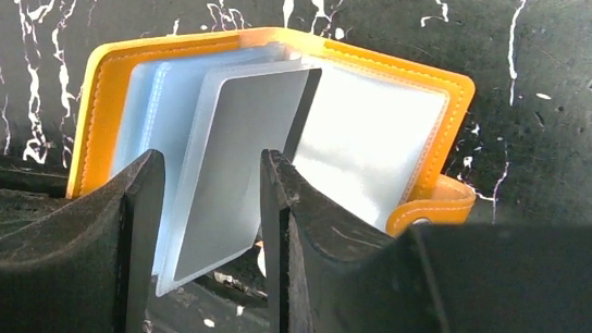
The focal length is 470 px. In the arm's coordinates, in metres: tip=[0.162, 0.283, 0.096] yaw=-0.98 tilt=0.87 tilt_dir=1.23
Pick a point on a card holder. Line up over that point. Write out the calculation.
Card holder: pixel (384, 106)
Where the gripper would land: (275, 130)
Gap right in the picture ≈ 0.036 m
Gap up in the picture ≈ 0.011 m
Picture right, in the arm's axes = (cos(yaw), sin(yaw)) = (cos(-0.98), sin(-0.98)) = (0.557, -0.830)
Picture up, in the arm's axes = (-sin(yaw), cos(yaw)) = (0.830, 0.557)
Move = gap right * picture right + gap up * picture up = 0.036 * (0.557, -0.830) + 0.011 * (0.830, 0.557) = (0.029, -0.024) m
New position = tip + move = (0.162, 0.283) + (0.029, -0.024) = (0.191, 0.259) m
Distance to move = sqrt(0.029^2 + (-0.024)^2) = 0.038 m
Lined up before the move (within 0.02 m)? 0.038 >= 0.02, so no
